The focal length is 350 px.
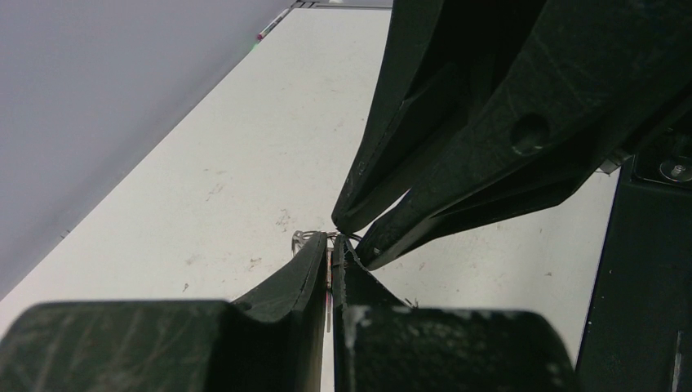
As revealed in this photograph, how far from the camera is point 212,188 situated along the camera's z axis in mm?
551

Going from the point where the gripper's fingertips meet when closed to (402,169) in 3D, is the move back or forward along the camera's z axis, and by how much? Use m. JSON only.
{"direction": "back", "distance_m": 0.025}

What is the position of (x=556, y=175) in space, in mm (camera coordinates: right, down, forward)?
(65, -7, 107)

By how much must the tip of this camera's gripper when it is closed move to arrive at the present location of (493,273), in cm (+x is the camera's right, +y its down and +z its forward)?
(16.0, 5.8, 21.5)

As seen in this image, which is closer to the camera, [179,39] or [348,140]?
[348,140]

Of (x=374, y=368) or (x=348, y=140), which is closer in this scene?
(x=374, y=368)

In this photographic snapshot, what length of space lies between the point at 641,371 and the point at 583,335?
0.145 ft

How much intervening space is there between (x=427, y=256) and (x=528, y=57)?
341 mm

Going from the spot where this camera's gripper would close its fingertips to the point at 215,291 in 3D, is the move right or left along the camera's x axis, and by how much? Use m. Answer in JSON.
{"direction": "left", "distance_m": 0.156}

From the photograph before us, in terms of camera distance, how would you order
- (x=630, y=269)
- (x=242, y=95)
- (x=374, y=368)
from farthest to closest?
1. (x=242, y=95)
2. (x=630, y=269)
3. (x=374, y=368)

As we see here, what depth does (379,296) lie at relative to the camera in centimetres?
8.3

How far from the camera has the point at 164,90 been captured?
2.270ft

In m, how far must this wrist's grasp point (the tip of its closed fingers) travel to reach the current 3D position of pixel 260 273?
0.31

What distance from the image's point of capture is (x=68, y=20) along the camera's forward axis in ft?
1.73

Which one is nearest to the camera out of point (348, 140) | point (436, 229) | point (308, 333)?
point (308, 333)

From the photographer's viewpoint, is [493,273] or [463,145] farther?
[493,273]

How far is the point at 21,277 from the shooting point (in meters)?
0.56

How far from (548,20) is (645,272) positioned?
1.223 ft

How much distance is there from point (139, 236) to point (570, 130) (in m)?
0.59

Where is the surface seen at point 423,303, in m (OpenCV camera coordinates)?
(0.082, 0.106, 0.365)

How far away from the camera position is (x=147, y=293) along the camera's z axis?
18.32 inches

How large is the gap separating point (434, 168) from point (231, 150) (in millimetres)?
545

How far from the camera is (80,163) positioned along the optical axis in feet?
1.99

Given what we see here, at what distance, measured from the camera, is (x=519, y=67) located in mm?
73

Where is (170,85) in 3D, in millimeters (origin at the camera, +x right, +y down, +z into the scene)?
(-346, -230, 702)

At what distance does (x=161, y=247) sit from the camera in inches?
19.94

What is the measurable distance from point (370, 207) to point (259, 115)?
1.800 feet
